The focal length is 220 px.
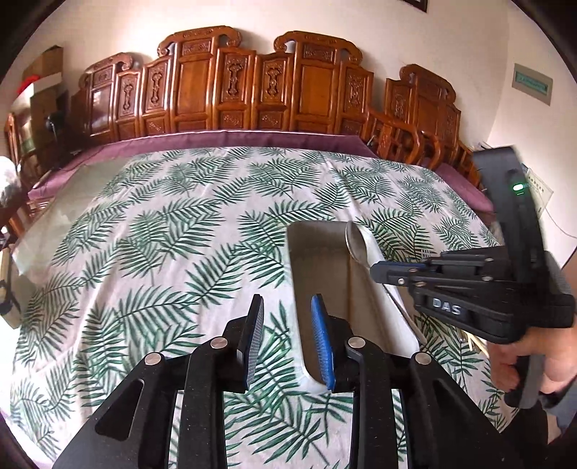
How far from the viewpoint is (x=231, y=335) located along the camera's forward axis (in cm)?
9.1

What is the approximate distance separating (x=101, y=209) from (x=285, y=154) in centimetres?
50.0

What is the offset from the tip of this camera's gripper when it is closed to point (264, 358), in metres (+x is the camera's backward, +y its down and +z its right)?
(-0.083, 0.085, -0.025)

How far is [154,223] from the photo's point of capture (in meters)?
0.34

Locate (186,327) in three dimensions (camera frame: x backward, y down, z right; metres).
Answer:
(-0.226, 0.095, -0.118)

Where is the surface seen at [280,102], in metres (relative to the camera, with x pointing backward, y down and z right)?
(-1.060, -0.802, -0.046)

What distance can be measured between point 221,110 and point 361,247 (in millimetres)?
1163

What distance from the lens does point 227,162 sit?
523 mm

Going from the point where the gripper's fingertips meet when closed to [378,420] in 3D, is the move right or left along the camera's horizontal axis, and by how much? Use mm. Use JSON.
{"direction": "right", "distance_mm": 27}

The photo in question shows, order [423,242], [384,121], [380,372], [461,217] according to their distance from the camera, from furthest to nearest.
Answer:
[384,121] → [461,217] → [423,242] → [380,372]

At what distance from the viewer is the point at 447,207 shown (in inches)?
20.42

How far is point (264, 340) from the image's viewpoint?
230 millimetres

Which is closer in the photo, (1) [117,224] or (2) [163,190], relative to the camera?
(1) [117,224]

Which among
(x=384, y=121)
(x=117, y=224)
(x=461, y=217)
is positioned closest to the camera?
(x=117, y=224)

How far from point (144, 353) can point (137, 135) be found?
139.8cm

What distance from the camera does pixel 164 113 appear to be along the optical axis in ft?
3.24

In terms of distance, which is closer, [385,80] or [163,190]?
[163,190]

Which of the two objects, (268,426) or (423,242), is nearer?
(268,426)

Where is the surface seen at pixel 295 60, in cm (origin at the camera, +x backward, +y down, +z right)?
(-92.5, -104.3, 4.1)

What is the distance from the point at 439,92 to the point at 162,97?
182.6cm

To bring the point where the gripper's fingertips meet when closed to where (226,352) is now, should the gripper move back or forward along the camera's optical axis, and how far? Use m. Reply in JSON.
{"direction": "back", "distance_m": 0.050}

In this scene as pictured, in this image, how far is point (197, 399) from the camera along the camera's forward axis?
0.05 meters

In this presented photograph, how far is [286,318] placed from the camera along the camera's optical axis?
25.2 centimetres

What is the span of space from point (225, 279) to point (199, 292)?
3.9cm

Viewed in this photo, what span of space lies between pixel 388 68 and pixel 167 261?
157.6cm

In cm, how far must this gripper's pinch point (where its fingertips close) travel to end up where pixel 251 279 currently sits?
16.4

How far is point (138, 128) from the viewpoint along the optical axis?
100.2cm
